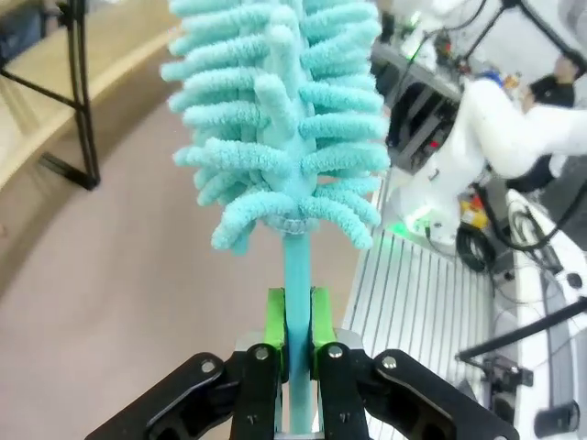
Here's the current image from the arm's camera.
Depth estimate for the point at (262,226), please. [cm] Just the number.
51.6

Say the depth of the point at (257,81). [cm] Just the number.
9.6

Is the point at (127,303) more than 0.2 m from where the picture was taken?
Yes

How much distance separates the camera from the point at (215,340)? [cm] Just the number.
40.3

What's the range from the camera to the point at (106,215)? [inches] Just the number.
17.0

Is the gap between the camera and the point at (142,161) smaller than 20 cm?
No

